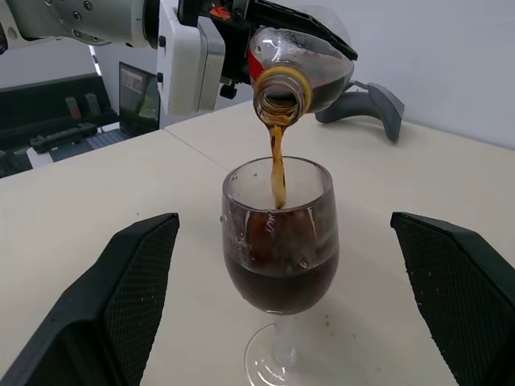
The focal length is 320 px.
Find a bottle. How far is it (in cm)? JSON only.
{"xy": [299, 74], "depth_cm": 15.6}
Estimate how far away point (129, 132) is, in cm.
98.2
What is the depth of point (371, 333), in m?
0.27
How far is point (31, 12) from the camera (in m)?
0.22
